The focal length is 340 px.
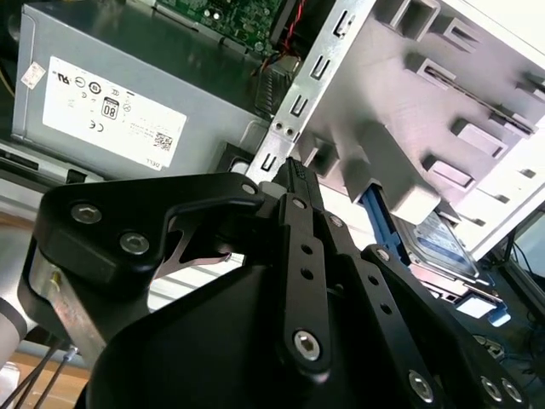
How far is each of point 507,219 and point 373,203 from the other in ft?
0.722

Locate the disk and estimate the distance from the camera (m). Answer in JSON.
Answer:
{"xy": [444, 243], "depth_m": 0.314}

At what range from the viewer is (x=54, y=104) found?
0.193 m

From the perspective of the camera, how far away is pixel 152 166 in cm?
21.4

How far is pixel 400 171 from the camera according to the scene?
0.857ft

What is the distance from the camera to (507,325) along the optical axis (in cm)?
176.8

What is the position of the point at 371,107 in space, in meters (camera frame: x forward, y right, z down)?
(0.344, 0.103, -0.096)

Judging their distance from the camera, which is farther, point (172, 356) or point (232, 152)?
point (232, 152)

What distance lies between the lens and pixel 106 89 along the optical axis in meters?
0.189

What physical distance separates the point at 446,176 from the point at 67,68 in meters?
0.366

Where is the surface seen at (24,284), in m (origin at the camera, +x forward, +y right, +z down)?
(0.087, -0.064, 0.021)

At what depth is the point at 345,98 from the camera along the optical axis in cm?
34.0

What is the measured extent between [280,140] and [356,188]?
0.642ft

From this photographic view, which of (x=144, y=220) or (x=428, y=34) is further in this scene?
(x=428, y=34)

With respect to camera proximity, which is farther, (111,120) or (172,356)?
(111,120)

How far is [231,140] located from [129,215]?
128mm

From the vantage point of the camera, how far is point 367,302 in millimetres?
86

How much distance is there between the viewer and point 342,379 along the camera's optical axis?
71 mm
